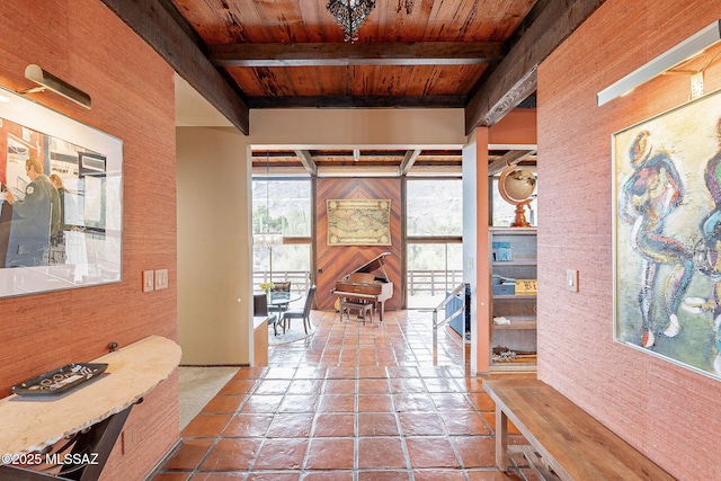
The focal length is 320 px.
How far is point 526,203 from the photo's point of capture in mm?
3797

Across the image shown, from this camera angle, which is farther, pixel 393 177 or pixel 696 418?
pixel 393 177

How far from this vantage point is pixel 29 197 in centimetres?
124

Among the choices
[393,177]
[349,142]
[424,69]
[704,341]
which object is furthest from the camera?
[393,177]

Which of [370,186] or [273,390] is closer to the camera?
[273,390]

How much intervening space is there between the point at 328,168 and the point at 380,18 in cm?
513

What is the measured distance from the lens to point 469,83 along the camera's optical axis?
3.49 m

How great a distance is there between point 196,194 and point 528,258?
4.06 m

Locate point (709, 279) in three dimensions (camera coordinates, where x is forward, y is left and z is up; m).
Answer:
(1.10, -1.18, -0.13)

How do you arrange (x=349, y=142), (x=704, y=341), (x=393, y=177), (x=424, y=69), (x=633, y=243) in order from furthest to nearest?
(x=393, y=177) > (x=349, y=142) > (x=424, y=69) > (x=633, y=243) > (x=704, y=341)

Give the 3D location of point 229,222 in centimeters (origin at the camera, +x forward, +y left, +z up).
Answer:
(389, 158, 22)

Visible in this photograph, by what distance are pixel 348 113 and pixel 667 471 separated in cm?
378

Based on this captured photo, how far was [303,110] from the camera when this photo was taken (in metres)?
3.84

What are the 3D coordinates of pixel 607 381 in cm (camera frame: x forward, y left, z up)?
(161, -123, -70)

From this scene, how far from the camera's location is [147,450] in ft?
6.61

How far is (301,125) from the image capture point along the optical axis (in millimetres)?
3854

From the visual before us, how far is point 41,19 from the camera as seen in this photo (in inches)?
53.1

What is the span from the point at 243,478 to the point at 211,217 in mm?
2762

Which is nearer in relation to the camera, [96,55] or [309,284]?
[96,55]

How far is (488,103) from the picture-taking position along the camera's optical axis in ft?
10.2

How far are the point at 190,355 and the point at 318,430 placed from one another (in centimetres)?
215

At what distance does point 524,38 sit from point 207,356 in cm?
443

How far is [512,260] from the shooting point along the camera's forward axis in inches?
148
